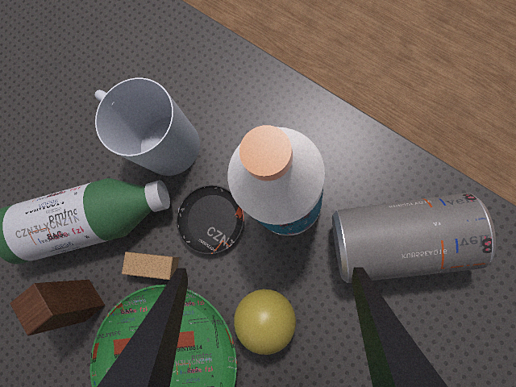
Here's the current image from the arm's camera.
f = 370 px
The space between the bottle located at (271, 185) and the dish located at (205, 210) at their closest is 1.1 centimeters.
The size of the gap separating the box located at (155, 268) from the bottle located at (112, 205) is 1.6 centimeters.
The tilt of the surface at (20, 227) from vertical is 83°.
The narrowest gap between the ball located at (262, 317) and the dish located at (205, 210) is 5.2 centimeters.
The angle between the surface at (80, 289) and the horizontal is 90°.
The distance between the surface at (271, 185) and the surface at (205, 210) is 17.8 centimeters.
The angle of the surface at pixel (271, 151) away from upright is 90°.
